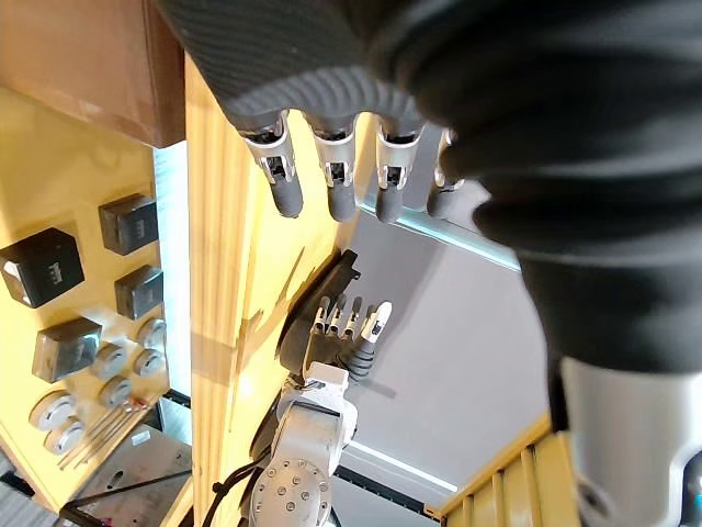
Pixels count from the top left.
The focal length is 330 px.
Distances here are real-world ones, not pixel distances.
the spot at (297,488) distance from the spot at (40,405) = 78 centimetres
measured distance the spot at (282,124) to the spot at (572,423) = 11 centimetres
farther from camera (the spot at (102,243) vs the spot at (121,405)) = The spot at (121,405)
